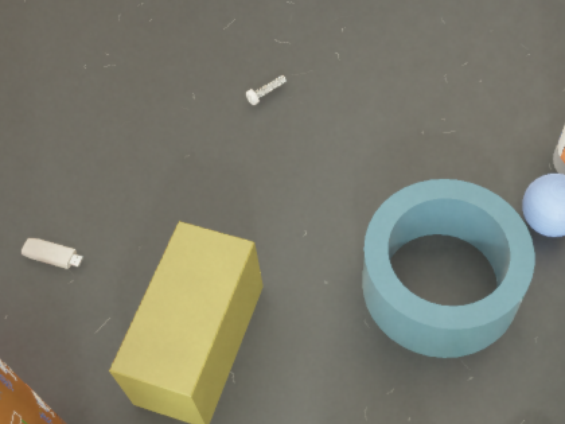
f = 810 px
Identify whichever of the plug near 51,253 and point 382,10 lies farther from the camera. Point 382,10.
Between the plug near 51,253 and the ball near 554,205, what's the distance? Roughly 342 millimeters.
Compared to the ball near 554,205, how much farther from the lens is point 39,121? Roughly 110 millimeters.
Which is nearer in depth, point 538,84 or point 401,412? Point 401,412.
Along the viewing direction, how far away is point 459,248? Roughly 559 millimeters.
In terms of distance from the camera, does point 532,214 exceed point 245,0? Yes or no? No.
